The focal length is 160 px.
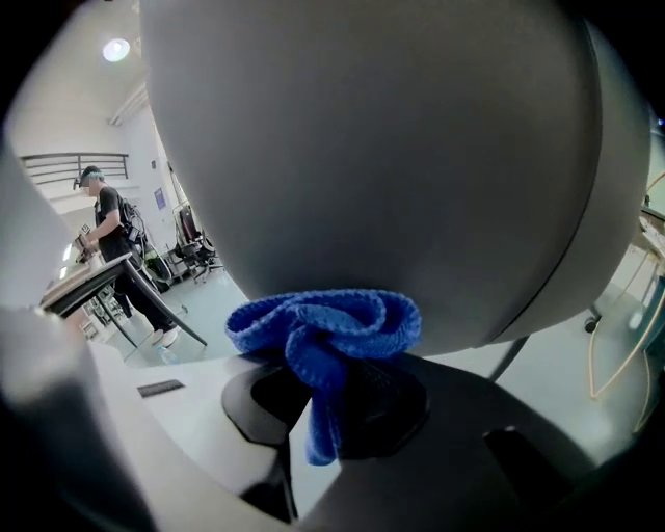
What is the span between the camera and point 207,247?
2.164m
